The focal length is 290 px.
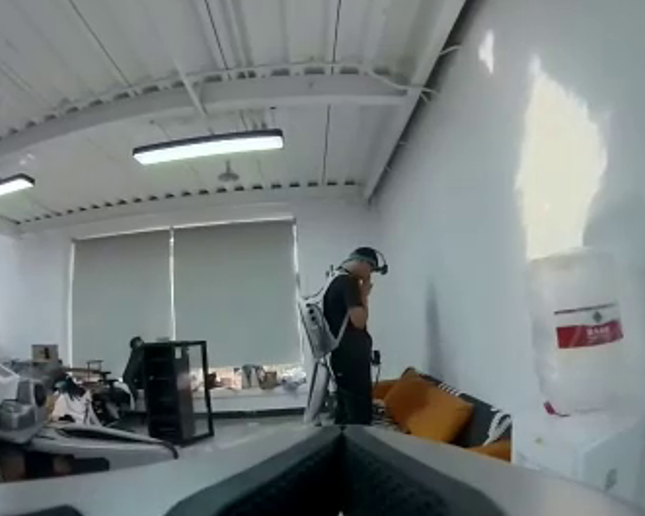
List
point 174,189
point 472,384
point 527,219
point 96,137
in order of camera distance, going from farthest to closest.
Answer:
point 174,189
point 96,137
point 472,384
point 527,219

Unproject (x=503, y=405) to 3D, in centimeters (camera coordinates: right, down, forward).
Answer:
(90.8, 73.8, 120.6)

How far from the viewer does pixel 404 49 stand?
173.2 cm

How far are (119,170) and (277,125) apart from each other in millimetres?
1835

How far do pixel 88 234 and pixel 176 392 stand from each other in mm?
2744

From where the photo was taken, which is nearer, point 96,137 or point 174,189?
point 96,137

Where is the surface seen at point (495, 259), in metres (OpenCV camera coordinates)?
(0.864, -0.003, 1.327)

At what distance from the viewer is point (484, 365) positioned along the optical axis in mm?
1414

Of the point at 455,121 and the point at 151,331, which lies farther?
the point at 151,331

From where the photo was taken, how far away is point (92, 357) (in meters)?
3.396

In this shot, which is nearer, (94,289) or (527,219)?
(527,219)

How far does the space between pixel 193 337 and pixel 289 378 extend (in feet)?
4.369

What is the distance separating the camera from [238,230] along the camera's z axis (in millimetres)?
3865

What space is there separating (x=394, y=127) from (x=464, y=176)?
39.40 inches

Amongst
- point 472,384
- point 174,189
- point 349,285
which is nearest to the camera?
point 472,384

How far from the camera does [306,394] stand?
3357mm

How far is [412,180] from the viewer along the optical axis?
247.0 centimetres

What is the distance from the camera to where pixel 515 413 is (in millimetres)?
1107

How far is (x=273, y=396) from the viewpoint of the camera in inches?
132.01

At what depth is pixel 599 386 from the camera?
537mm

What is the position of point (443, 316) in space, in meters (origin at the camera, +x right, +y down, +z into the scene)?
(0.858, 0.410, 1.954)

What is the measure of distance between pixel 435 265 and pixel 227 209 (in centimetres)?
277.9

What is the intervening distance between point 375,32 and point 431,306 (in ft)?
6.414
